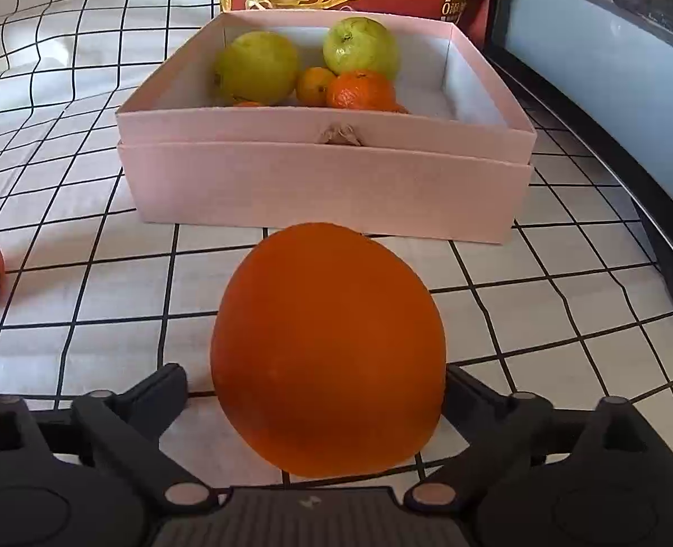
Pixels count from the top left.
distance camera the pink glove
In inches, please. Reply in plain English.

This photo doesn't show any pink glove.

distance the dark framed screen at pixel (643, 91) and the spot at (569, 186)
In inches, please. Reply in plain English.

Around 3.6 inches.

How far from the camera would you say the pink box at pixel (322, 174) is in inches? Reply in plain English.

Estimated at 7.4 inches.

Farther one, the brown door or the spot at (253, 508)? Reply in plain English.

I can't answer that: there isn't a brown door in the photo.

